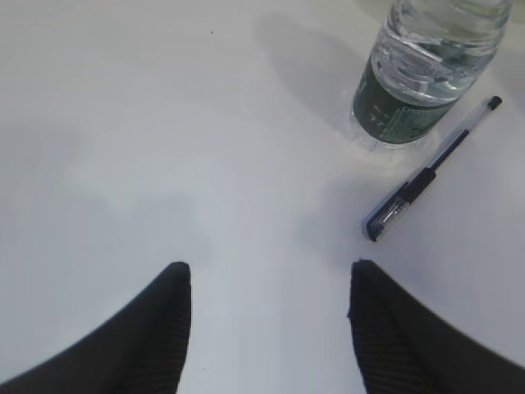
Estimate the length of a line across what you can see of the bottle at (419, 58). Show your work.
Actual span ≈ 5.6 cm
Endpoints: (376, 39), (473, 83)
Span in the image = √((473 - 376)² + (83 - 39)²) = 107 px
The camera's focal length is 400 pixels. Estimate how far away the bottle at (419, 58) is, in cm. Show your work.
Distance = focal length · actual span / span in the image = 400 · 5.6 / 107 = 20.9 cm
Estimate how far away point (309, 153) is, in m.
0.31
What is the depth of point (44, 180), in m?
0.31
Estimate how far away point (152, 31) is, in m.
0.34
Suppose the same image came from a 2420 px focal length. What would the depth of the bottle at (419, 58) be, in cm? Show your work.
Distance = focal length · actual span / span in the image = 2420 · 5.6 / 107 = 126.7 cm
